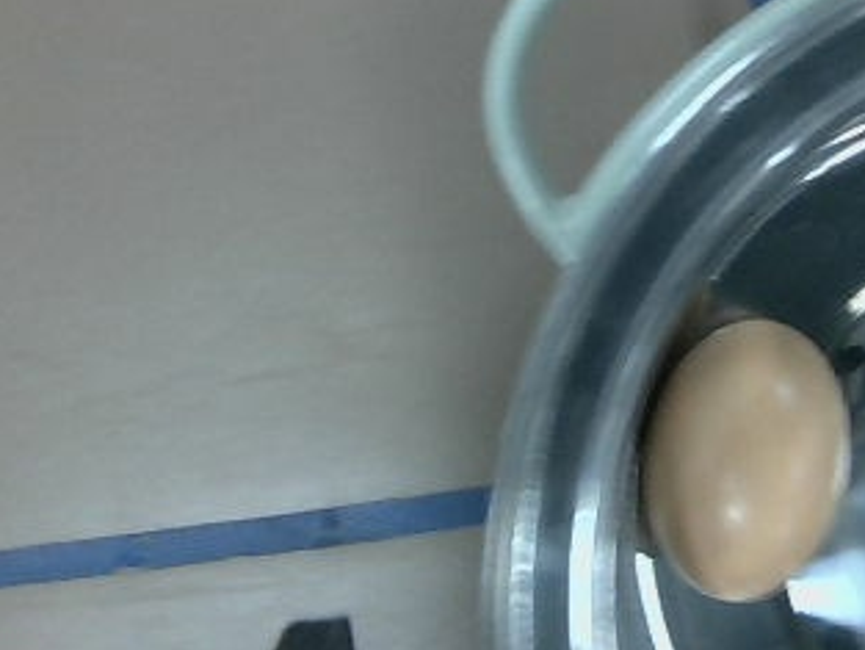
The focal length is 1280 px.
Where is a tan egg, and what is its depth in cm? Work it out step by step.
Position in the image: (744, 441)
Edges: (702, 590), (790, 327)
Span in the image = √((790 - 702)² + (590 - 327)²) = 277 px
Actual span ≈ 6.3 cm
Depth = focal length · actual span / span in the image = 1280 · 6.3 / 277 = 29.1 cm
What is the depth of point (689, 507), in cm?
28.4
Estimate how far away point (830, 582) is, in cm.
33.8
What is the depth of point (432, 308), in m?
0.397
